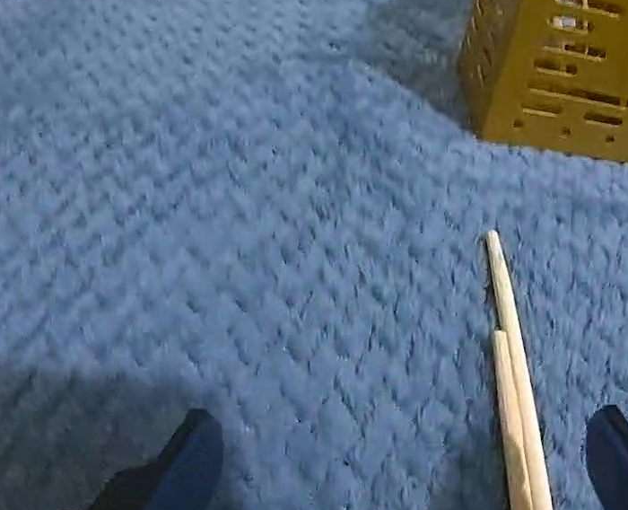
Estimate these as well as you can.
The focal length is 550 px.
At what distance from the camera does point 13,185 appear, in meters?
0.206 m
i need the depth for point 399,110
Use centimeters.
24.3 cm
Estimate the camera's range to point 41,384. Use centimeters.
15.2 cm
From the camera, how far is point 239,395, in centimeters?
15.3 cm
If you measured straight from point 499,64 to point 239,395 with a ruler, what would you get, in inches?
6.4 in
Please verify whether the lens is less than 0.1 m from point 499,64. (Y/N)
N
